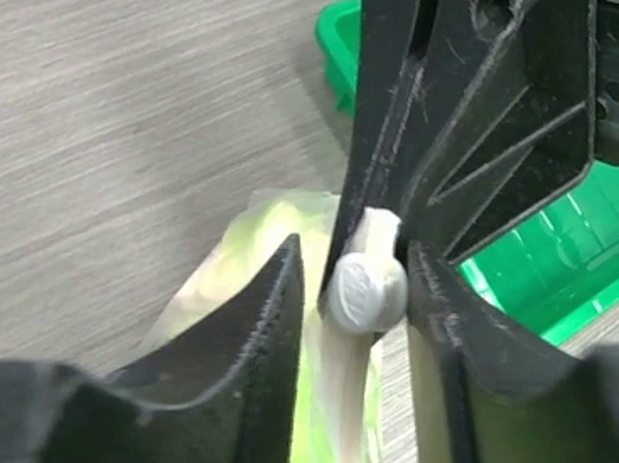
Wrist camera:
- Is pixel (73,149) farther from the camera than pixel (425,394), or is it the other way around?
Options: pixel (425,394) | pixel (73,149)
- pixel (73,149)
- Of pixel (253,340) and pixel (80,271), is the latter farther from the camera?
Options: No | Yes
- Yes
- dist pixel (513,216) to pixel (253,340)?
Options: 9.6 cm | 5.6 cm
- 9.6 cm
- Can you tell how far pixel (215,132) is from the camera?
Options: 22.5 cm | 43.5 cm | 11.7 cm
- 43.5 cm
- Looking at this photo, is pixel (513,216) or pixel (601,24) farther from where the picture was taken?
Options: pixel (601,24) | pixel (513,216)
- pixel (513,216)
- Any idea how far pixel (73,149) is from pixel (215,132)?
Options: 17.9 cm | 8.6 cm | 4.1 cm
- 8.6 cm
